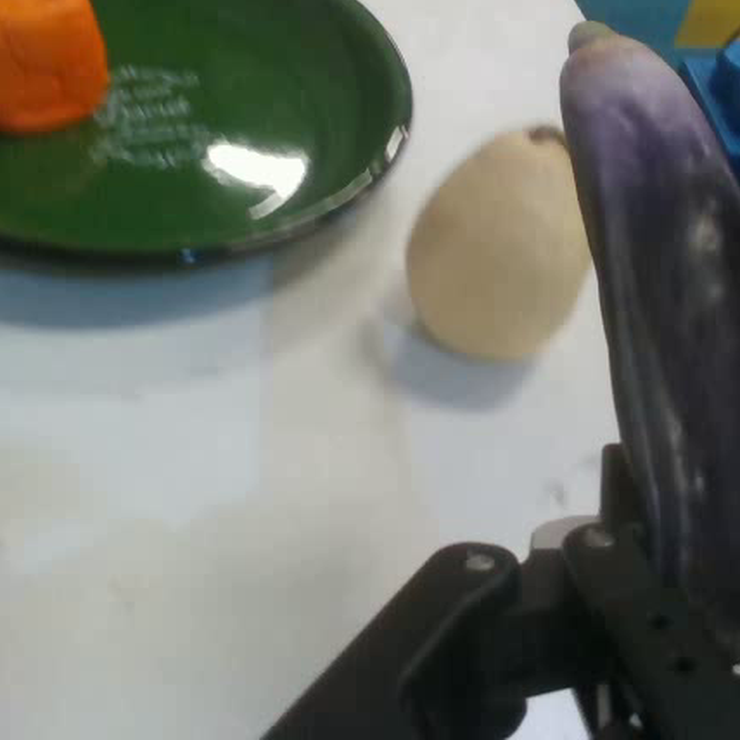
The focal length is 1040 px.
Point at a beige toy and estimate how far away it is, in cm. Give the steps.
Position in the image: (497, 255)
Opposite edges: (472, 150), (518, 361)
Size in pixels = √((518 - 472)² + (361 - 150)²) = 216 px
Physical size ≈ 8.0 cm
Distance = focal length · physical size / size in pixels = 1040 · 8.0 / 216 = 38.5 cm
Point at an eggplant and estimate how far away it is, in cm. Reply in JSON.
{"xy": [706, 360], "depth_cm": 16.0}
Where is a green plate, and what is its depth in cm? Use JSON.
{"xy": [230, 102], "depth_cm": 46.0}
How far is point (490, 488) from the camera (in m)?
0.36
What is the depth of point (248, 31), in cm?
48.9
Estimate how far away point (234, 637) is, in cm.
30.7
